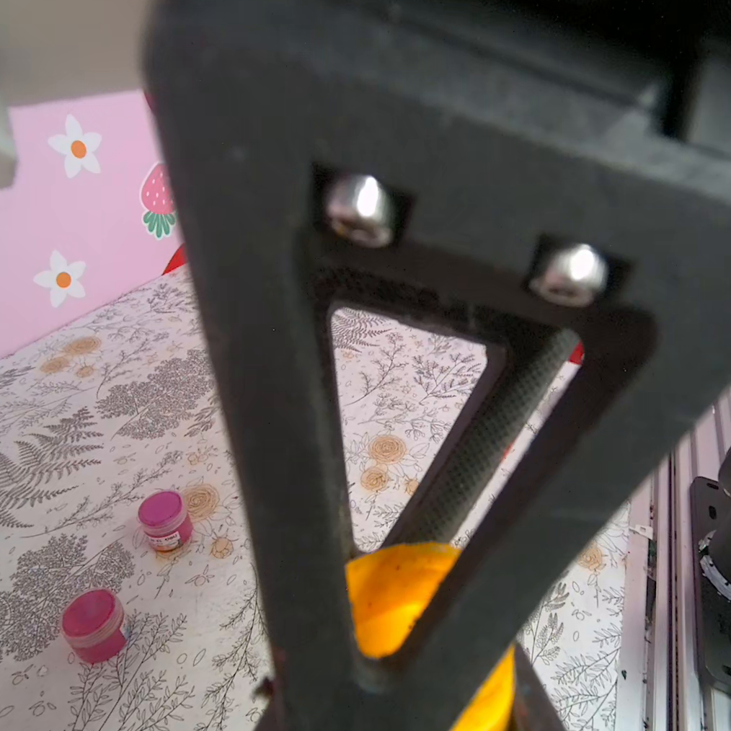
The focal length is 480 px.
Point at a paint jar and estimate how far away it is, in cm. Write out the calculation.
Location: (94, 618)
Edges: (78, 597), (115, 654)
Apparent size = √((115 - 78)² + (654 - 597)²) = 68 px
Physical size ≈ 4.3 cm
Depth = focal length × physical size / apparent size = 480 × 4.3 / 68 = 30.4 cm
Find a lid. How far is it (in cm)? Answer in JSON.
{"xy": [161, 510], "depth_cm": 37.8}
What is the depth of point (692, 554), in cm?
41.8
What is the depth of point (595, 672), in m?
0.34
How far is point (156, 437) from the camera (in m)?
0.48
